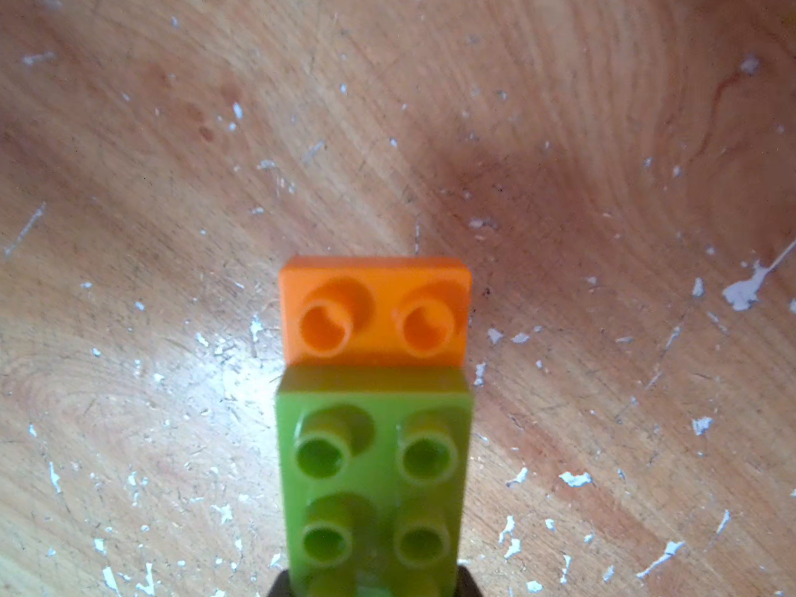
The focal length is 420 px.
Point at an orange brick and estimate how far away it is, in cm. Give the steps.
Location: (367, 311)
Edges: (283, 310), (468, 312)
Span in the image = √((468 − 283)² + (312 − 310)²) = 185 px
Actual span ≈ 3.2 cm
Depth = focal length × actual span / span in the image = 420 × 3.2 / 185 = 7.3 cm
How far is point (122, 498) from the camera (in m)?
0.154
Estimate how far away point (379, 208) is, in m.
0.116
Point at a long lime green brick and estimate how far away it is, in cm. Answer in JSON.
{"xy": [371, 426], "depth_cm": 7.1}
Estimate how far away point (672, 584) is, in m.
0.165
